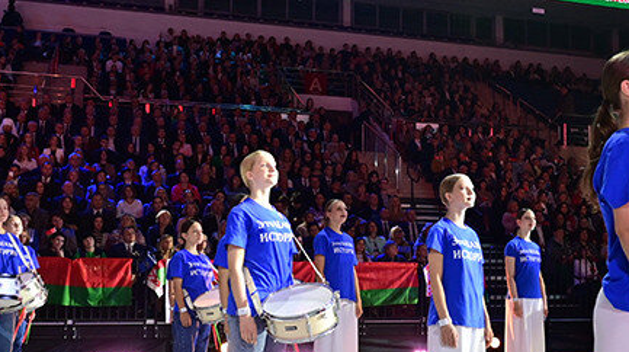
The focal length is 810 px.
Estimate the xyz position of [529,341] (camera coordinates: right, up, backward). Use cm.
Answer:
(244, -187, -891)

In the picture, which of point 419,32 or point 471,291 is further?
point 419,32

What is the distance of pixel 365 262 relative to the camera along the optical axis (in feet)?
46.0

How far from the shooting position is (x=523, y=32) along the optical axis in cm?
3022

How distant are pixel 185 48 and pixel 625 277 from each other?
22333 millimetres

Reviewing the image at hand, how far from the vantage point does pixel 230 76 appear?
23241 millimetres

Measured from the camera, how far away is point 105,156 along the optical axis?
1736 cm

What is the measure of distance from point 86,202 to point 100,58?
9.04 meters

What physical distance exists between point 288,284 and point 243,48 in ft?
69.3

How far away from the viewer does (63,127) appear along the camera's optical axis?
60.0ft

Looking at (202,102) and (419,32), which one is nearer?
(202,102)

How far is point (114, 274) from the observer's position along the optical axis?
12904mm

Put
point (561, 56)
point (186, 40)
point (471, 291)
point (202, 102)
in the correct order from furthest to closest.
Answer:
point (561, 56) > point (186, 40) > point (202, 102) > point (471, 291)

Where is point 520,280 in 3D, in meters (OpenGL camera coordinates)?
(2.30, -1.16, -8.81)

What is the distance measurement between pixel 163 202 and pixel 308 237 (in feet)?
9.96

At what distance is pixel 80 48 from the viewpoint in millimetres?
24183

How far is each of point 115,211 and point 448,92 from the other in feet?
43.0

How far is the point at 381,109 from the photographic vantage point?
75.8 ft

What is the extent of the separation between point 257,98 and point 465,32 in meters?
10.4

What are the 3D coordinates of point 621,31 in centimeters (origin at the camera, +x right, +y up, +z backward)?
(1177, 557, -3045)

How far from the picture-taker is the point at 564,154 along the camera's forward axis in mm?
22975

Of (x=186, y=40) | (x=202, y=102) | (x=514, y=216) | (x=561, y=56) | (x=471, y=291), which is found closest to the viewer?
(x=471, y=291)

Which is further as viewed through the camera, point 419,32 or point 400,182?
point 419,32
